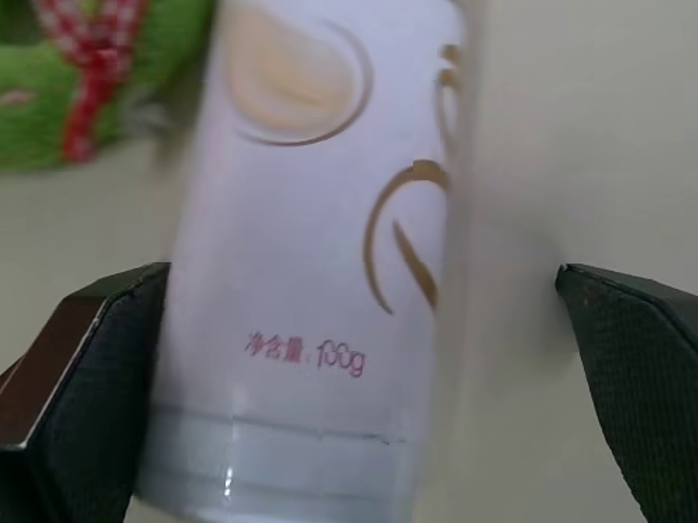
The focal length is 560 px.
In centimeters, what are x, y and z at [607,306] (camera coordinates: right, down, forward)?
(3.9, 0.7, 8.7)

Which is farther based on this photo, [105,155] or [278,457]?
[105,155]

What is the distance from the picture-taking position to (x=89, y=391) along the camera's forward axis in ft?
0.212

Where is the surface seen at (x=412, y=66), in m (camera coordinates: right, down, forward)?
(0.011, -0.034, 0.096)

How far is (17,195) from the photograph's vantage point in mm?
108

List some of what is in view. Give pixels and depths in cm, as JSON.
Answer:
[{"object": "white tube", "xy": [323, 213], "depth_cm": 8.0}]

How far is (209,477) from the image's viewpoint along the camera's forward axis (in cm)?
7.2

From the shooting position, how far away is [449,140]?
0.099m

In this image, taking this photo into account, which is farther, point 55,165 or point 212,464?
point 55,165

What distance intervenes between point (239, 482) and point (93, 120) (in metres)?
0.072

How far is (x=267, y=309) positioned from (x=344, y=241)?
0.049 ft

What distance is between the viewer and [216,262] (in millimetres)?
81

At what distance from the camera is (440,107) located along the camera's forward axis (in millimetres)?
98

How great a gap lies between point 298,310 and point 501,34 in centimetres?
8.0

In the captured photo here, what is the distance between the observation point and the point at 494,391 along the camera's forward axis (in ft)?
0.345

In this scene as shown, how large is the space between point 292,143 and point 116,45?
0.144 feet

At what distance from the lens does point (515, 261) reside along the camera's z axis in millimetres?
112

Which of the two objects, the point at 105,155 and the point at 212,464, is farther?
the point at 105,155
